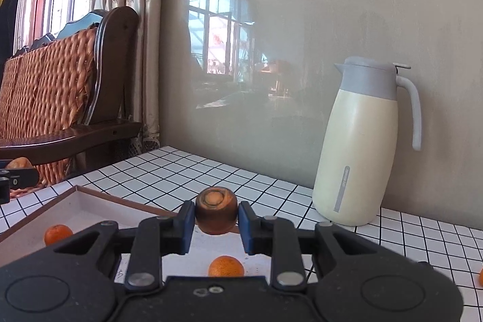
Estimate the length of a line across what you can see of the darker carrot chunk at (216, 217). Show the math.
Real span: about 2.8 cm
Edge pixels: (216, 186), (217, 235)
Span in the image = sqrt((217 - 216)^2 + (235 - 186)^2) = 49 px
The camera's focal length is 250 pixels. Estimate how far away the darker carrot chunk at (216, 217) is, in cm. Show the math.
Depth = focal length * real span / span in the image = 250 * 2.8 / 49 = 14.3 cm
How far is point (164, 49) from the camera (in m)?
0.693
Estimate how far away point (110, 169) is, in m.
0.528
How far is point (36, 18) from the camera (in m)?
1.375
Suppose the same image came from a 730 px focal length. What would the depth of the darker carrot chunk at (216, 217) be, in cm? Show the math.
Depth = focal length * real span / span in the image = 730 * 2.8 / 49 = 41.7 cm
